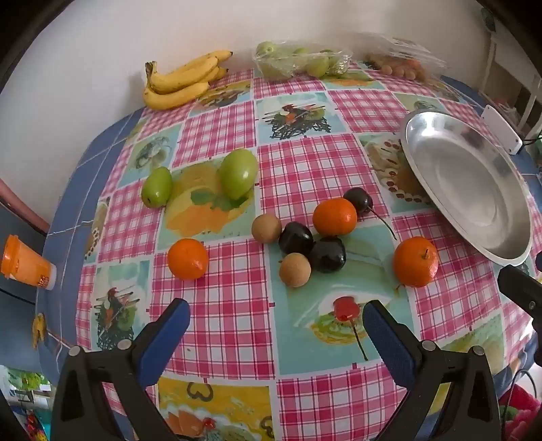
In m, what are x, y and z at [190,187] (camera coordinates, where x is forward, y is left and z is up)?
(0.235, 0.102, 0.063)

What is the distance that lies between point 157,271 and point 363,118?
1.086 feet

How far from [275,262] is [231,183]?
0.086m

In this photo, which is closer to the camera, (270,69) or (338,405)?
(338,405)

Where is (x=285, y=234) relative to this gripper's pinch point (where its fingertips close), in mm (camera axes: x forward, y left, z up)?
(36, -9, 38)

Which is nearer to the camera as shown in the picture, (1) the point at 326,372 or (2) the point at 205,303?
(1) the point at 326,372

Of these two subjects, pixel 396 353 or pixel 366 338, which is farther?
pixel 366 338

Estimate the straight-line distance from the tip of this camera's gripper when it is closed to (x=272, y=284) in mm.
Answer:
42

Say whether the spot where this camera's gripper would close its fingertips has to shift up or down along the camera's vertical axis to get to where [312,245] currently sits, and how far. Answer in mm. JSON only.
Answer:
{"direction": "up", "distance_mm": 30}

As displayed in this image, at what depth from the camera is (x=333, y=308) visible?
6.12 inches

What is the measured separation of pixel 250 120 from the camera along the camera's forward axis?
27.1cm

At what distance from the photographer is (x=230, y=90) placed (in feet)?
1.099

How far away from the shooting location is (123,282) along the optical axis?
196 mm

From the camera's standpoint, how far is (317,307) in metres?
0.158

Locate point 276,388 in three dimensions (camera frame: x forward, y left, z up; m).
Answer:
(0.134, -0.001, -0.118)

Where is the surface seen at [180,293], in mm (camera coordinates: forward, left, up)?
(181, 90, -52)

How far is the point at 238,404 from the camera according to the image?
13.1 cm

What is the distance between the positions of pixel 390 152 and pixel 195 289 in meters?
0.265

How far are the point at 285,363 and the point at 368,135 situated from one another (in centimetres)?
27.1

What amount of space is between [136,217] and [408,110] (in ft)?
1.460

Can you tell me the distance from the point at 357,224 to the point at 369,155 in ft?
0.315

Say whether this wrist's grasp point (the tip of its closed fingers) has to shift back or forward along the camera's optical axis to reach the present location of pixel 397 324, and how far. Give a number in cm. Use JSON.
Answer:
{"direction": "back", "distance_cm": 5.8}

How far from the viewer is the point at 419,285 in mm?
131

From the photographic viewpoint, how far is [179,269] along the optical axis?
0.533ft

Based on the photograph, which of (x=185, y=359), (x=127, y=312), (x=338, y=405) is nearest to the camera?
(x=338, y=405)

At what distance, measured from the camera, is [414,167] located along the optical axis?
0.159 metres

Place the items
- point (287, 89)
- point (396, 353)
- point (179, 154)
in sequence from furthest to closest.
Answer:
point (287, 89)
point (179, 154)
point (396, 353)
